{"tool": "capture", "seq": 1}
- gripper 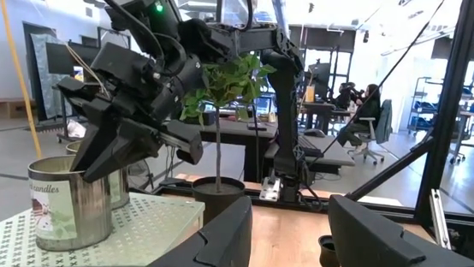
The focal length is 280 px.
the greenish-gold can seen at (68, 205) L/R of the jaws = left
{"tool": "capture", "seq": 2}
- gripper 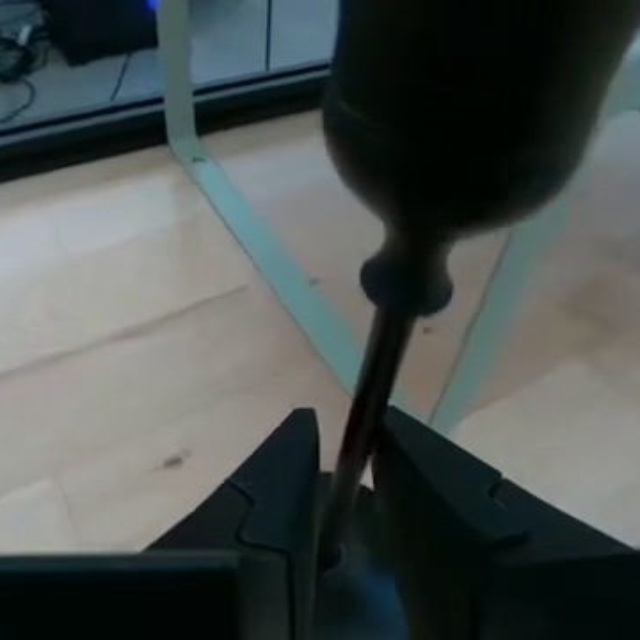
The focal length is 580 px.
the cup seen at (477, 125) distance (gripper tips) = 6 centimeters
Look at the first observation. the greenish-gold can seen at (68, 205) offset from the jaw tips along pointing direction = 17 centimeters
